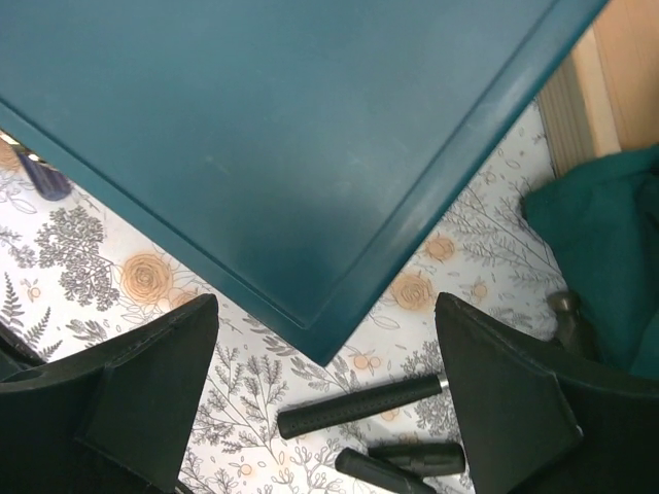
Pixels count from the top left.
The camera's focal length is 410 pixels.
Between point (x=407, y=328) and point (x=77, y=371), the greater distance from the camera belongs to point (x=407, y=328).
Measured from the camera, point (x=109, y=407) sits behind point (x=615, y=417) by 22 millimetres.
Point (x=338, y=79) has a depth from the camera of 141 millimetres.
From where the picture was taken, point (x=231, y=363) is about 318 millimetres away.
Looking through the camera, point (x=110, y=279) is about 314 millimetres away.
